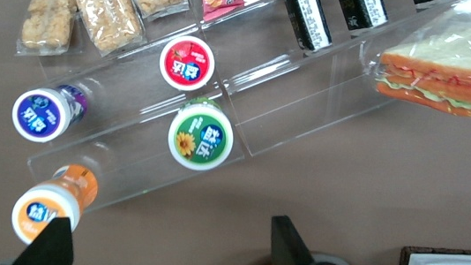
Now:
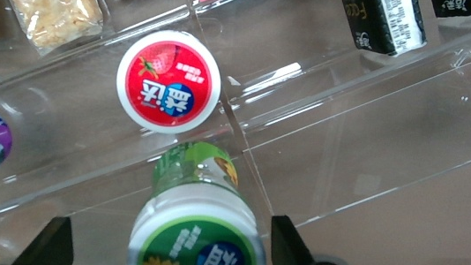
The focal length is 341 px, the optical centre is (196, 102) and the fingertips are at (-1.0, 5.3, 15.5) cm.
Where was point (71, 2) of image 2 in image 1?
[124, 22]
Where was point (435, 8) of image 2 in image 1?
[347, 24]
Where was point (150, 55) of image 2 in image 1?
[177, 47]
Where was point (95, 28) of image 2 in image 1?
[138, 38]
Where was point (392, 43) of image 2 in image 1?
[312, 43]
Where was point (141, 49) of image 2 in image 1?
[173, 45]
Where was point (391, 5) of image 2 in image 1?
[309, 22]
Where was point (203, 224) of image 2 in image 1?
[204, 116]
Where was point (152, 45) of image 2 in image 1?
[178, 43]
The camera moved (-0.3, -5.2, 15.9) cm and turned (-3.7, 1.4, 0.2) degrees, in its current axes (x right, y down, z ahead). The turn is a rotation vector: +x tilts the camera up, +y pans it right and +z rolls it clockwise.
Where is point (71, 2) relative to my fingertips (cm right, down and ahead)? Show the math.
Same point in image 1: (124, 22)
Lens distortion: small
Corrected for the turn = (124, 22) rotated by (3.7, -1.4, -0.2) degrees = (114, -2)
Parallax in x = 114 - 71 = 43 px
Pixels from centre = 114 - 196 = -82 px
Depth = (focal length * move right - pixels from centre * move ahead) / parallax = (341 * (-0.3) - (-82) * 15.9) / 43 = (-102.3 - (-1303.8)) / 43 = 1201.5 / 43 = 27.9 cm
Right of the camera = (x - centre x) * depth / focal length = (71 - 196) * 27.9 / 341 = -10.2 cm
Down from the camera = (y - centre y) * depth / focal length = (2 - 102) * 27.9 / 341 = -8.2 cm
From the fingertips = (right, down, depth) - fingertips = (-10.2, -8.2, 27.9) - (-1.0, 5.3, 15.5) = (-9.2, -13.5, 12.4) cm
Between the fingers? no
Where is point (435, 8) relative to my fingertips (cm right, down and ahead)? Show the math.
Same point in image 1: (347, 24)
Lens distortion: small
Corrected for the turn = (347, 24) rotated by (3.7, -1.4, -0.2) degrees = (339, 1)
Parallax in x = 339 - 435 = -96 px
Pixels from centre = 339 - 196 = 143 px
Depth = (focal length * move right - pixels from centre * move ahead) / parallax = (341 * (-0.3) - 143 * 15.9) / (-96) = (-102.3 - 2273.7) / (-96) = -2376 / (-96) = 24.8 cm
Right of the camera ≈ 17.7 cm
Down from the camera ≈ -6.9 cm
From the fingertips = (right, down, depth) - fingertips = (17.7, -6.9, 24.8) - (-1.0, 5.3, 15.5) = (18.7, -12.2, 9.3) cm
Between the fingers? no
